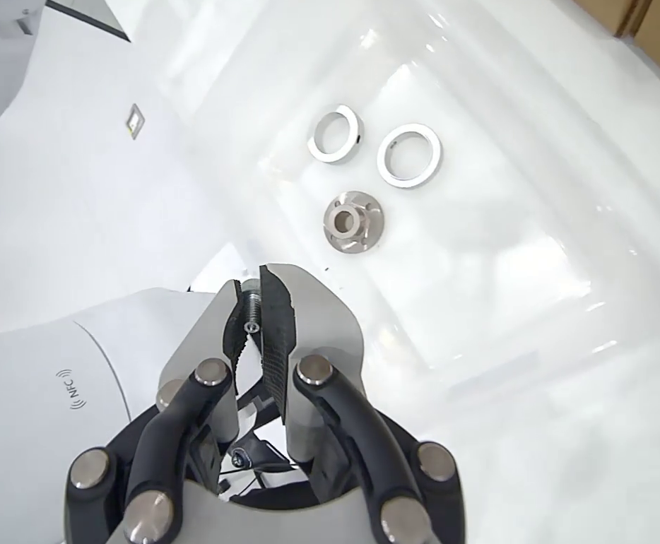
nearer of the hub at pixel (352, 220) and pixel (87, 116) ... hub at pixel (352, 220)
